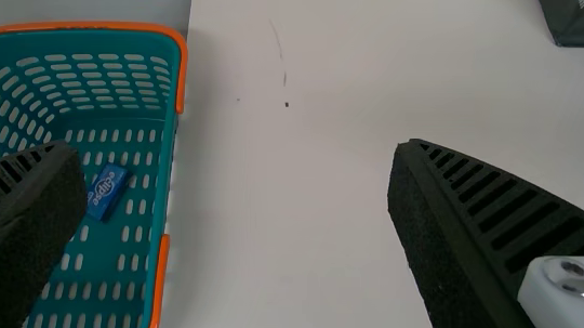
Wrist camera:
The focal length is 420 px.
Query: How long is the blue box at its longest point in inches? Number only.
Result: 2.9
